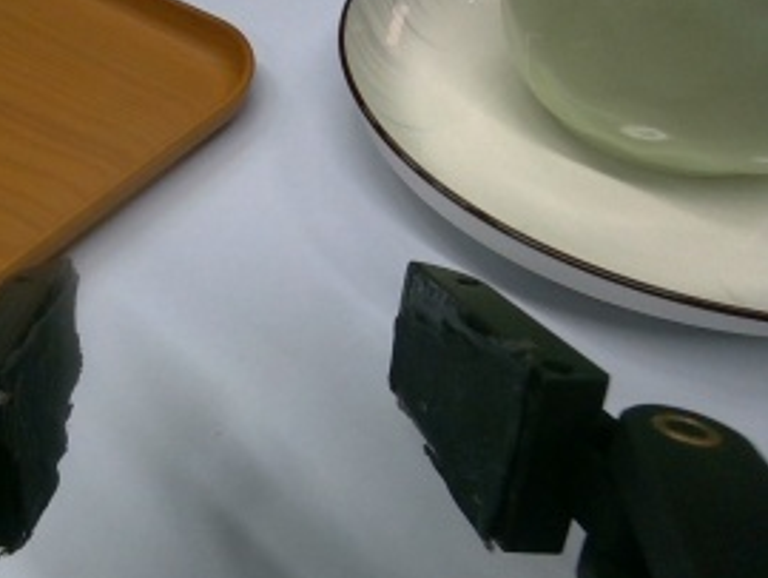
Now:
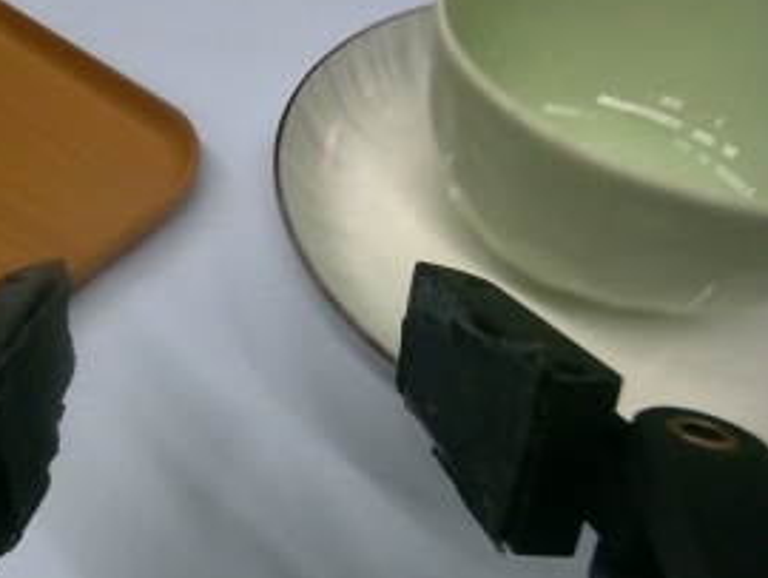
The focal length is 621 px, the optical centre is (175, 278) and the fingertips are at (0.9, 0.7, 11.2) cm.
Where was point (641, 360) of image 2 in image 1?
[739, 229]
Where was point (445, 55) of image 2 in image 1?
out of view
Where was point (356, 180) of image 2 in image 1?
[417, 80]
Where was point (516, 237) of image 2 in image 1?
[607, 109]
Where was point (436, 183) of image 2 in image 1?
[508, 73]
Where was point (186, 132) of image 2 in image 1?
[238, 44]
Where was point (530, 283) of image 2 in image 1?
[617, 161]
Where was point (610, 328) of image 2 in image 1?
[705, 200]
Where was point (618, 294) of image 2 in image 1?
[718, 158]
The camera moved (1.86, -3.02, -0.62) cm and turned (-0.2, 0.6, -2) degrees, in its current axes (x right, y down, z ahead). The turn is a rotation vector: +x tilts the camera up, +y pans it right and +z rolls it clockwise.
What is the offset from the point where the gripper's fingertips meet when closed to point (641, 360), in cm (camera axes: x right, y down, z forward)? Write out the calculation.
In image 1: (739, 229)
Lens distortion: small
Corrected for the turn = (739, 229) rotated by (0.2, -0.6, 2) degrees = (729, 247)
Parallax in y = 247 - 360 = -113 px
Pixels from centre = 247 - 278 = -31 px
Depth = (focal length * move down - pixels from centre * move ahead) / parallax = (621 * (-3.02) - (-31) * (-0.62)) / (-113) = (-1875.42 - 19.22) / (-113) = -1894.64 / (-113) = 16.8 cm
Right of the camera ≈ 12.8 cm
Down from the camera ≈ 2.2 cm
From the fingertips = (right, down, depth) - fingertips = (12.8, 2.2, 16.8) - (0.9, 0.7, 11.2) = (11.9, 1.5, 5.6) cm
Would closing now pinch that exact spot? no
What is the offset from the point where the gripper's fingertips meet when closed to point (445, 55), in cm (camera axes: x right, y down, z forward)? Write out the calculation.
In image 1: out of view, so can't triangulate
Estimated depth ≈ 14.5 cm
Right of the camera = (x - centre x) * depth / focal length = (445 - 175) * 14.5 / 621 = 6.3 cm
Down from the camera = (y - centre y) * depth / focal length = (55 - 278) * 14.5 / 621 = -5.2 cm
From the fingertips = (right, down, depth) - fingertips = (6.3, -5.2, 14.5) - (0.9, 0.7, 11.2) = (5.4, -5.9, 3.3) cm
Would closing now pinch that exact spot? no
